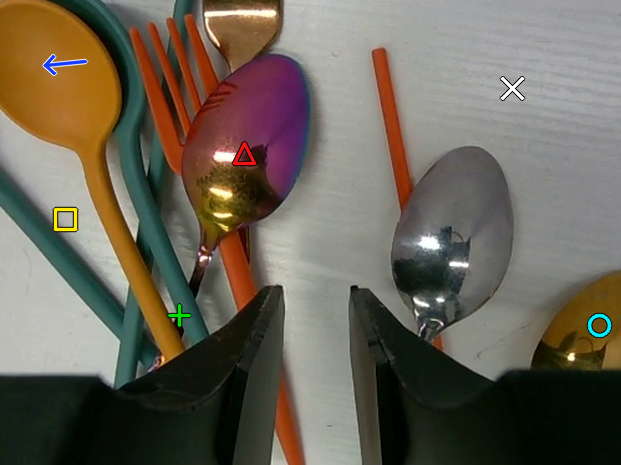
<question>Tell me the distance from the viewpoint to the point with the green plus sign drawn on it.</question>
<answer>About 0.165 m</answer>
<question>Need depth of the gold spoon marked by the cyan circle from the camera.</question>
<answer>About 0.148 m</answer>
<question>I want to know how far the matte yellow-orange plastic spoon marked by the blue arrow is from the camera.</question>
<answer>About 0.142 m</answer>
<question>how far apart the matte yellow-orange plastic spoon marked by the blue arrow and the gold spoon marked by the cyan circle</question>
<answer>About 0.183 m</answer>
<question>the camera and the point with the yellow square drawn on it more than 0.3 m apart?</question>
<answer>No</answer>
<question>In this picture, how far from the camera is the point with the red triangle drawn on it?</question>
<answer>About 0.138 m</answer>
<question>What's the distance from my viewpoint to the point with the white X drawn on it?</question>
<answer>About 0.139 m</answer>
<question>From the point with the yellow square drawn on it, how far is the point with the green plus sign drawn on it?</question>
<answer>About 0.055 m</answer>
